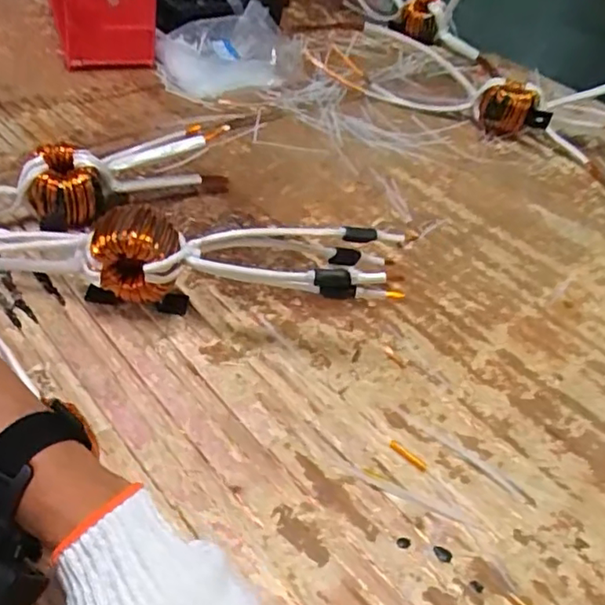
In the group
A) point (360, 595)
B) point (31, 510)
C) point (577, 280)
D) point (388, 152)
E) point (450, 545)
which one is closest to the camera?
point (31, 510)

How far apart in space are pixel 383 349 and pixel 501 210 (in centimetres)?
33.6

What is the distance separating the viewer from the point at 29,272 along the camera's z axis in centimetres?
57.5

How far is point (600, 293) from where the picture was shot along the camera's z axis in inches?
28.79

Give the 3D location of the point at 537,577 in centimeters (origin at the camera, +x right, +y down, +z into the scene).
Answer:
(17.8, 20.9, 43.7)

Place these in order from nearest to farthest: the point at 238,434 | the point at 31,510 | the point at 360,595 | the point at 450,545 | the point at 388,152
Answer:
the point at 31,510, the point at 360,595, the point at 450,545, the point at 238,434, the point at 388,152

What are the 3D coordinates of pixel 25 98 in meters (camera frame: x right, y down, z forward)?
(-0.406, -0.295, 0.856)

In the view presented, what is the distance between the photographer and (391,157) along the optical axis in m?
0.90

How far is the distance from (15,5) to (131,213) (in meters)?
0.83

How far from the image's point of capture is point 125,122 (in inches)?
33.81

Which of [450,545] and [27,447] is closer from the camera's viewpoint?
[27,447]

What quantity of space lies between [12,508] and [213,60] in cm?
92.6

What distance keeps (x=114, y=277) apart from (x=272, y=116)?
0.49m

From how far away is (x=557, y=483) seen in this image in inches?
19.88

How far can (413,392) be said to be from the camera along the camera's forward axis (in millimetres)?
560

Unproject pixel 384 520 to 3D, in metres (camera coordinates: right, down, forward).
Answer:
(0.064, 0.173, 0.449)

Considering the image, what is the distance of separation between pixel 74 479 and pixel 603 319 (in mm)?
619

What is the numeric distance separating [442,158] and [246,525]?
2.176 ft

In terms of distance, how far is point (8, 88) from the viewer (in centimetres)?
86.9

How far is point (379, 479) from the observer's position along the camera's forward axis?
0.48 meters

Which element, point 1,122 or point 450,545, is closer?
point 450,545

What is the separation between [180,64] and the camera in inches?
38.64

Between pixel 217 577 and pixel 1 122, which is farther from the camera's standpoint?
pixel 1 122
